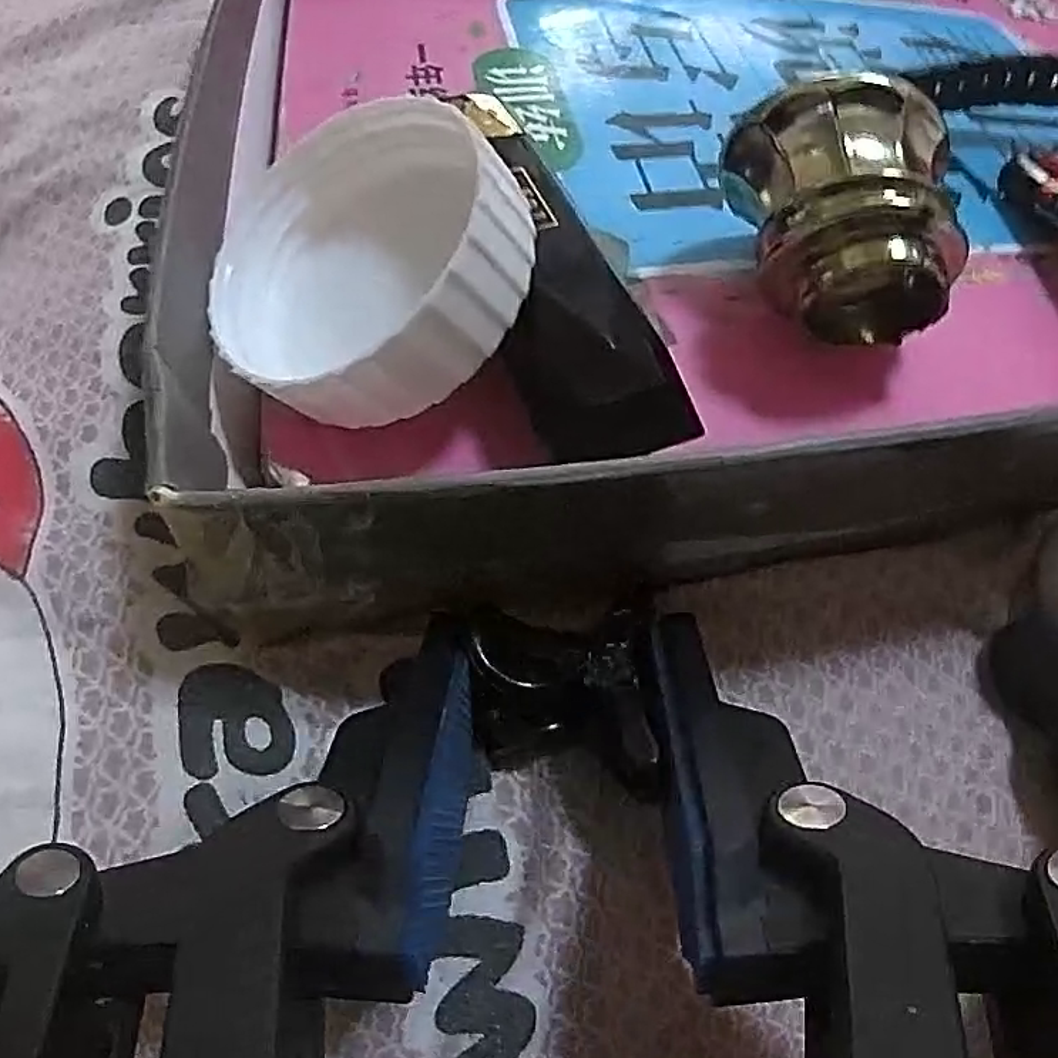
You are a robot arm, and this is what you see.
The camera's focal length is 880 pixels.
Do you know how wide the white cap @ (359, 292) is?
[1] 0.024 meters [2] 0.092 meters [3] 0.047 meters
3
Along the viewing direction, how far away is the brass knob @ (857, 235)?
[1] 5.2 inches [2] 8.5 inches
1
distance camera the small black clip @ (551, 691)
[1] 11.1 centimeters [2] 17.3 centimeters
1
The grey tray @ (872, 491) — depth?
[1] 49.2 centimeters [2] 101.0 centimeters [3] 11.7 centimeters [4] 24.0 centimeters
3
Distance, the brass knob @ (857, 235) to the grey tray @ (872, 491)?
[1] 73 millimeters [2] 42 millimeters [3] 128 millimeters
2
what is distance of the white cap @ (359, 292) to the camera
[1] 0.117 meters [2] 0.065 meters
1
